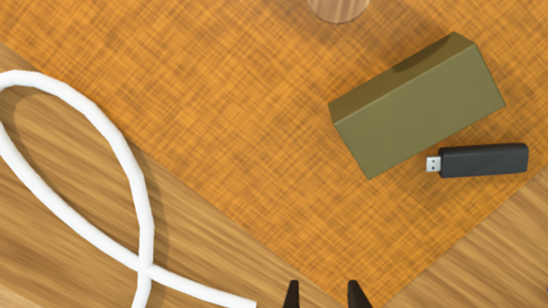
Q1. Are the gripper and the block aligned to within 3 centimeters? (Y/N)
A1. N

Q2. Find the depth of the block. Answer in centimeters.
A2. 20.8 centimeters

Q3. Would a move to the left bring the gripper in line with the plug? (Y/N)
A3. N

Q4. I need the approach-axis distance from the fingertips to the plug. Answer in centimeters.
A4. 9.9 centimeters

